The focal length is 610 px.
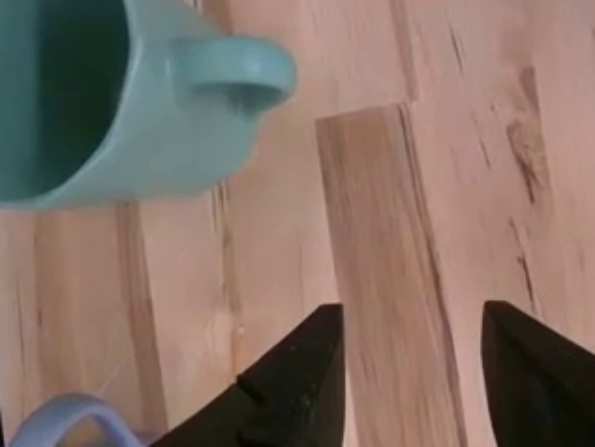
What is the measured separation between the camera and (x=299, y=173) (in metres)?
0.25

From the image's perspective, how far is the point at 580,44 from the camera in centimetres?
21.3

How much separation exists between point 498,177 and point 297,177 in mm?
81

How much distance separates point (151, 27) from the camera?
0.17 m

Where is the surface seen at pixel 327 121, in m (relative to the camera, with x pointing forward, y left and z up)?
(0.250, -0.013, 0.042)

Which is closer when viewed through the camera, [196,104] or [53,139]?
[196,104]

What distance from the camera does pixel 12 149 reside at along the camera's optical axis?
0.731 feet

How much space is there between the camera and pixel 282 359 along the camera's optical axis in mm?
81

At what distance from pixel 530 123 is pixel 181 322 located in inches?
6.66

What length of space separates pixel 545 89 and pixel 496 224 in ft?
0.17

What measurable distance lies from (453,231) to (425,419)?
7.5 cm

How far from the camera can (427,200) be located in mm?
234

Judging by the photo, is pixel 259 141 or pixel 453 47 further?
pixel 259 141

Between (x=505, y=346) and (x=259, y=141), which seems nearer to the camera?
(x=505, y=346)

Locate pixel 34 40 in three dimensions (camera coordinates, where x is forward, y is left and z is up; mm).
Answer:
(231, 94, 66)

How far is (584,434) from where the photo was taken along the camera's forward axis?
0.208 feet

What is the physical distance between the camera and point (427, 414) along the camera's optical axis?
0.769 feet

